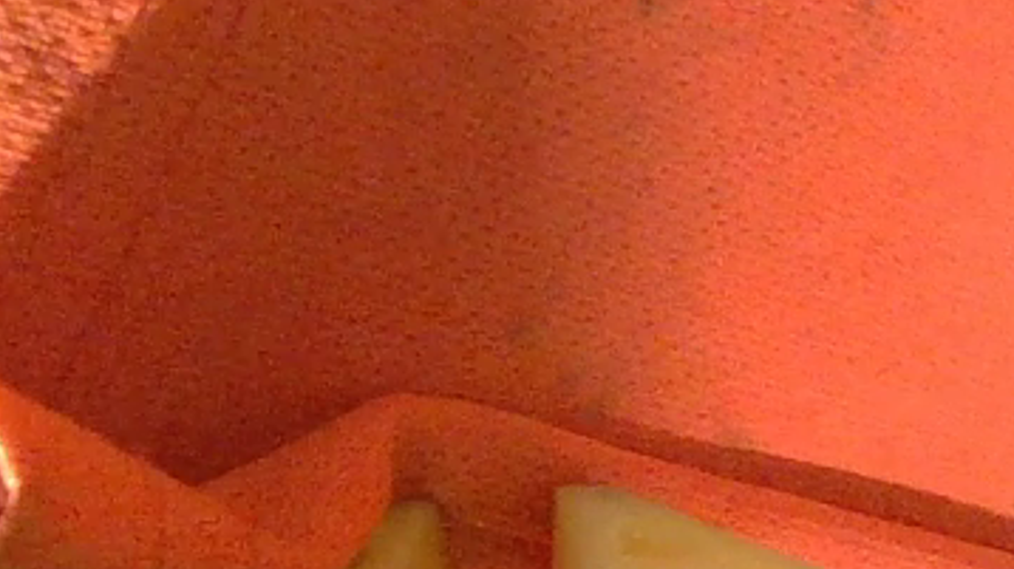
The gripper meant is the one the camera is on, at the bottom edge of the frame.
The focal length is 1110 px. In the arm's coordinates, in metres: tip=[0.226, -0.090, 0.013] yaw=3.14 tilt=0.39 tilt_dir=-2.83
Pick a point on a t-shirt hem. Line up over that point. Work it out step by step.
T-shirt hem: pixel (126, 525)
Where the gripper would land: (492, 546)
Gap right in the picture ≈ -0.028 m
Gap up in the picture ≈ 0.023 m
Picture right, in the arm's axes = (cos(yaw), sin(yaw)) = (cos(3.14), sin(3.14)) = (-1.000, 0.002)
Picture up, in the arm's axes = (-sin(yaw), cos(yaw)) = (-0.002, -1.000)
Move = gap right × picture right + gap up × picture up = -0.028 × (-1.000, 0.002) + 0.023 × (-0.002, -1.000) = (0.028, -0.023) m
Target = tip + move = (0.226, -0.090) + (0.028, -0.023) = (0.254, -0.113) m
Length of the move = √(0.028² + (-0.023)²) = 0.036 m
Lined up already (within 0.02 m)? 0.036 ≥ 0.02, so no
